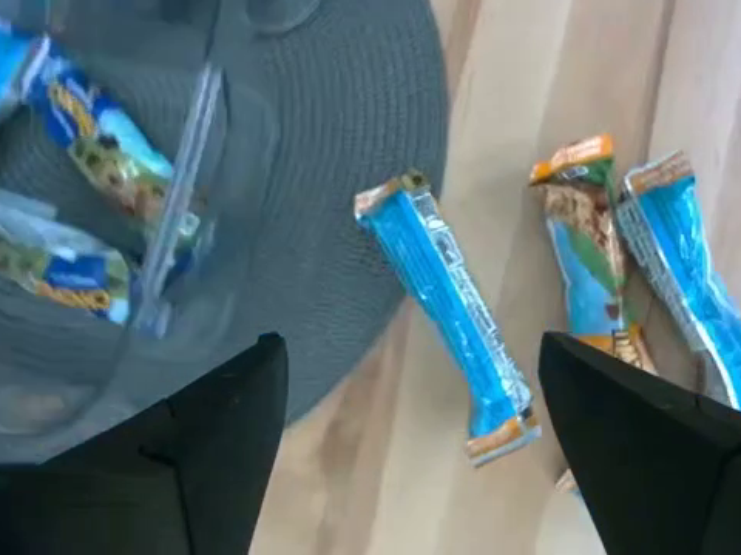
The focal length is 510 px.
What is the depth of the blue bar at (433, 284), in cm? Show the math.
True span: about 13.3 cm
Endpoints: (385, 182), (513, 451)
Span in the image = sqrt((513 - 385)^2 + (451 - 182)^2) = 298 px
Depth = focal length * true span / span in the image = 510 * 13.3 / 298 = 22.8 cm
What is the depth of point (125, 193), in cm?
22.8
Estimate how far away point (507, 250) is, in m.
0.24
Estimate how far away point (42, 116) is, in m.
0.25
